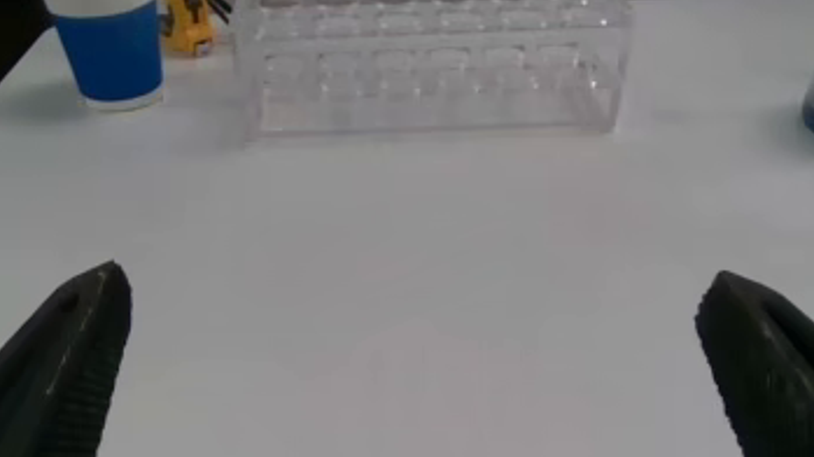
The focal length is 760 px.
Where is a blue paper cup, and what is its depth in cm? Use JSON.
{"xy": [101, 5], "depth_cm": 47.4}
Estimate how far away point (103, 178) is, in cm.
45.5
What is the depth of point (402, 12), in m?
0.471
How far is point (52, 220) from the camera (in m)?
0.422
